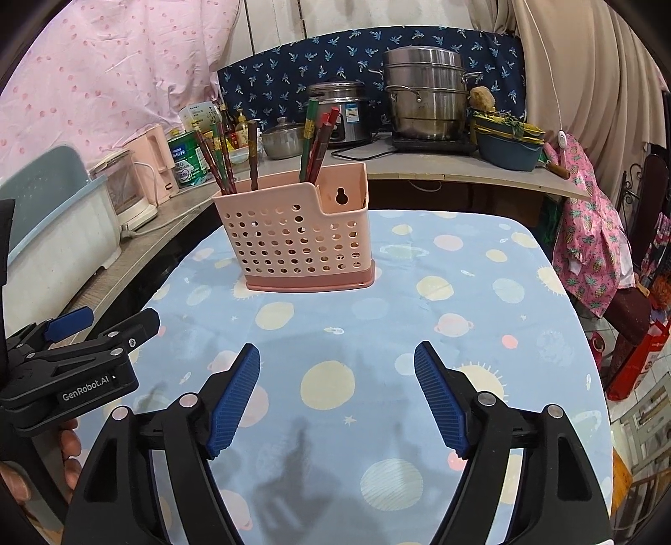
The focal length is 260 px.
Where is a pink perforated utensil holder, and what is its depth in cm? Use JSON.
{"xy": [297, 237], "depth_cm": 29.8}
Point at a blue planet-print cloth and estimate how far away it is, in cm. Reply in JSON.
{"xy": [336, 453], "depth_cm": 18.4}
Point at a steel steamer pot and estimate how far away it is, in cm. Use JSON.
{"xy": [425, 78], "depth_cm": 56.5}
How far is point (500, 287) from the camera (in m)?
0.293
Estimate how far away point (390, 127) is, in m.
1.057
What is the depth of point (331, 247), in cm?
30.6
